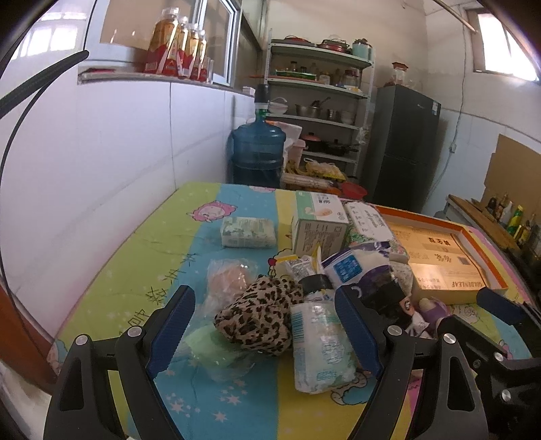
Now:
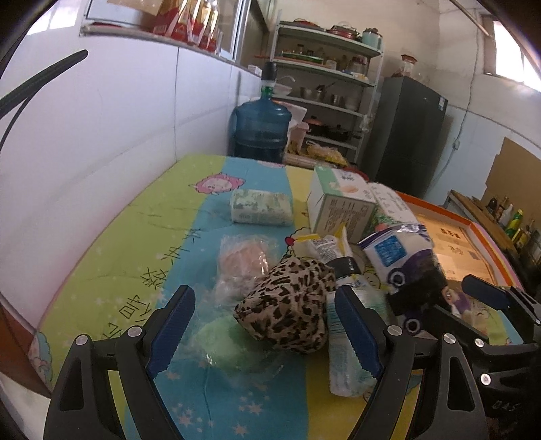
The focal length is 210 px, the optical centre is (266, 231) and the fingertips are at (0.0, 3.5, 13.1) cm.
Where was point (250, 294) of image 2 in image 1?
[227, 307]
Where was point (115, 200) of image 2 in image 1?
[122, 228]
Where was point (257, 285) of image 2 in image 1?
[234, 300]
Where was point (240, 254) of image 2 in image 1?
[223, 275]
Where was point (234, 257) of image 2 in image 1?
[219, 278]
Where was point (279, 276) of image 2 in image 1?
[250, 292]
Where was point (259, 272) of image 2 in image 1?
[238, 290]
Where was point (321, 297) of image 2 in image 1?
[285, 309]
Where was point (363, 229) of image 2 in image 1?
[340, 247]
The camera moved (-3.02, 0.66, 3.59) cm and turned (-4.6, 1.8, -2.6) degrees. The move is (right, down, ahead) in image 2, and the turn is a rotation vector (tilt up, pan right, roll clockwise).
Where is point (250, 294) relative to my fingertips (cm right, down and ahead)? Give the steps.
In image 1: (227, 307)
Lens distortion: too large to triangulate
Estimated depth ≈ 13.3 cm
Right of the camera = (x − centre x) × depth / focal length = (250 − 266) × 13.3 / 210 = -1.0 cm
Down from the camera = (y − centre y) × depth / focal length = (294 − 231) × 13.3 / 210 = 4.0 cm
Offset = (right, down, depth) − fingertips = (-1.0, 4.0, 13.3) − (0.0, 3.5, 13.1) = (-1.0, 0.5, 0.2) cm
Between the fingers? yes
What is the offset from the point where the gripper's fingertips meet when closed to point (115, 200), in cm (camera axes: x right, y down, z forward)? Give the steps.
In image 1: (122, 228)
Lens distortion: too large to triangulate
Estimated depth ≈ 25.0 cm
Right of the camera ≈ -22.6 cm
Down from the camera ≈ -4.7 cm
Offset = (right, down, depth) − fingertips = (-22.6, -4.7, 25.0) − (0.0, 3.5, 13.1) = (-22.6, -8.2, 11.9) cm
Between the fingers? no
